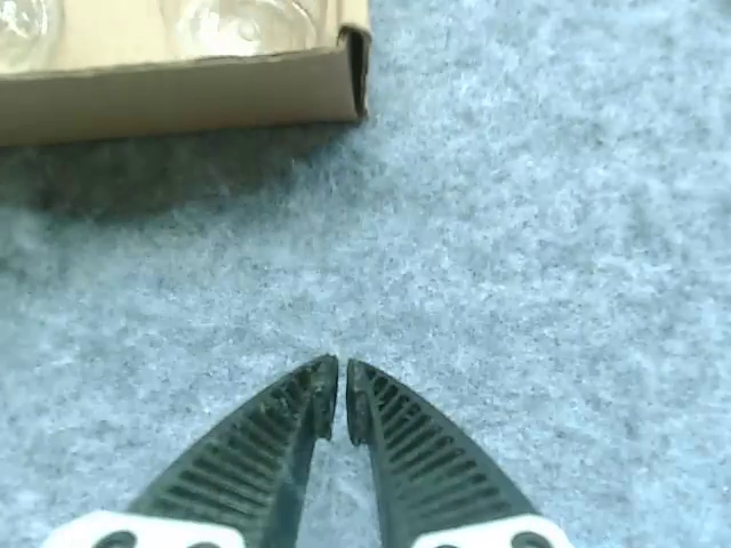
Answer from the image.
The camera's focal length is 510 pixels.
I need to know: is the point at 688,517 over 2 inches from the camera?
Yep

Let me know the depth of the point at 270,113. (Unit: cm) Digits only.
13.7

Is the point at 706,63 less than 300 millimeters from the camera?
Yep

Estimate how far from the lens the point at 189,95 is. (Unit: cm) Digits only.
12.2

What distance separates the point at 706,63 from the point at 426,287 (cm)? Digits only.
10.1

